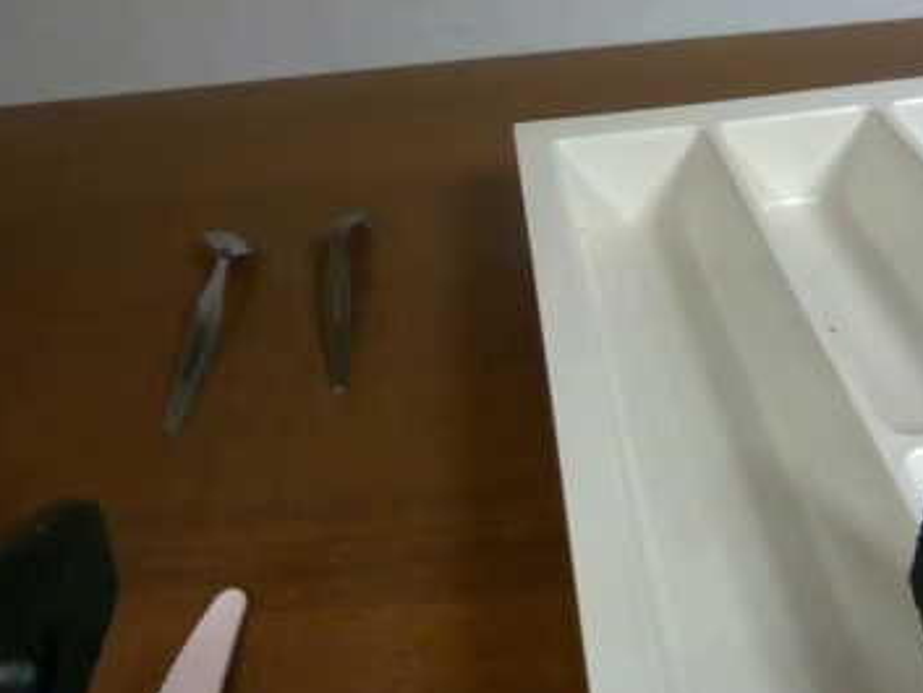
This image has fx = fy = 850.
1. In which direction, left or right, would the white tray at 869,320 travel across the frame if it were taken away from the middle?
right
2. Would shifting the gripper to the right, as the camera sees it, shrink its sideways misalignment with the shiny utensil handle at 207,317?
no
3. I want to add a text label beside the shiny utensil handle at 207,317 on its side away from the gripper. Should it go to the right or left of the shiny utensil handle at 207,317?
left
